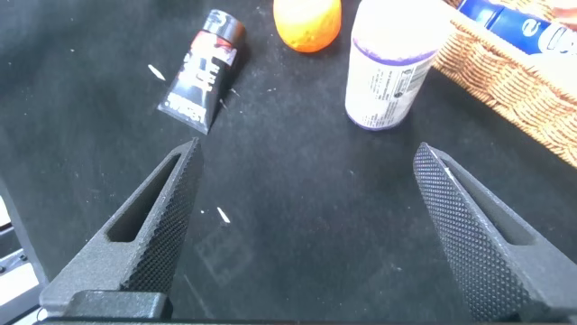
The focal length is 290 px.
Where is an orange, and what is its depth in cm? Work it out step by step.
Location: (307, 18)
Opposite edges: (276, 26), (340, 26)
Size in pixels = 340 - 276 = 64 px
Physical size ~ 6.8 cm
Depth = focal length * physical size / size in pixels = 290 * 6.8 / 64 = 30.8 cm
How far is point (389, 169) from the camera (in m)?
0.28
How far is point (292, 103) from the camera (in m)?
0.32
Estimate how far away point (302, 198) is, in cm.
28.9
